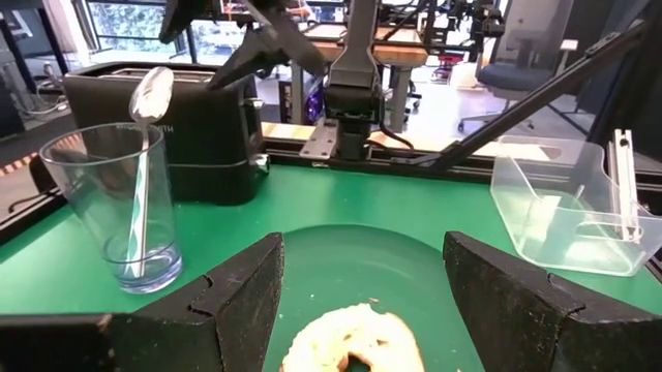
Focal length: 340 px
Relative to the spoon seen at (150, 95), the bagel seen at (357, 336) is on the right in the image.
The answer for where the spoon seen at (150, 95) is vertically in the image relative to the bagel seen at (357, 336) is up.
